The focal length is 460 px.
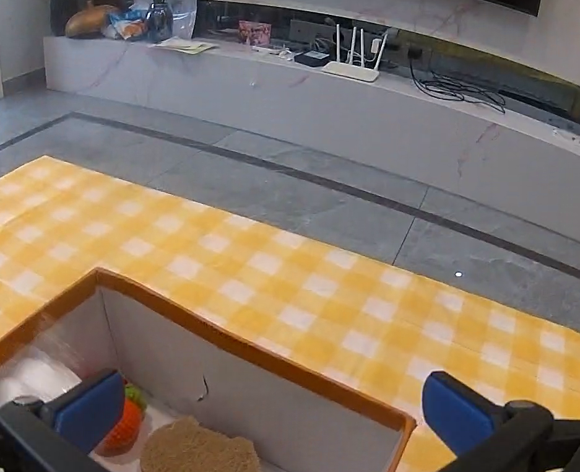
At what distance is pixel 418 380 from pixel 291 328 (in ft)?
0.395

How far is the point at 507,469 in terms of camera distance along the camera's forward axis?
0.066m

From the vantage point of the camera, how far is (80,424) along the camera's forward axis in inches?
3.80

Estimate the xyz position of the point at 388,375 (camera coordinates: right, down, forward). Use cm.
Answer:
(8.3, 11.6, 37.0)

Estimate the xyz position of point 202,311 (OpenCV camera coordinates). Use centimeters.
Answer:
(-8.0, 6.8, 41.2)

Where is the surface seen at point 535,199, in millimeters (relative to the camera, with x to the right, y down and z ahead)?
(845, -138, 1440)

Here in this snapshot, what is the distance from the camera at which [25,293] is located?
15.96 inches

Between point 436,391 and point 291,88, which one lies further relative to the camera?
point 291,88

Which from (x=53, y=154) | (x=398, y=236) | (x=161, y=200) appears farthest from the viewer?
(x=53, y=154)

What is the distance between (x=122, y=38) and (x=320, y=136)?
1.066 meters

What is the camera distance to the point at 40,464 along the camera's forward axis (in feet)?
0.203

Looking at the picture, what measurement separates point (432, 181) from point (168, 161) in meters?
0.937

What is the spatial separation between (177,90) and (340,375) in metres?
1.773

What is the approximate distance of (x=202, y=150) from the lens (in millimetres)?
1672

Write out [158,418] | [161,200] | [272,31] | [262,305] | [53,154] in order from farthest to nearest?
[272,31] → [53,154] → [161,200] → [262,305] → [158,418]

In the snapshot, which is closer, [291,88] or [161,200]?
[161,200]

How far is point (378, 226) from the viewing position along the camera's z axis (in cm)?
135.1

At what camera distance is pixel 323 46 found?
1.756 meters

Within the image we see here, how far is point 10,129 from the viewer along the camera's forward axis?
1.801 m

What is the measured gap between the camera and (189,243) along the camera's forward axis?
49.7 centimetres

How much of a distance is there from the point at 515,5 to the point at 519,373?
4.622 feet

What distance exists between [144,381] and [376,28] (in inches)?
66.39

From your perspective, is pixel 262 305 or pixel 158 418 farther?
pixel 262 305
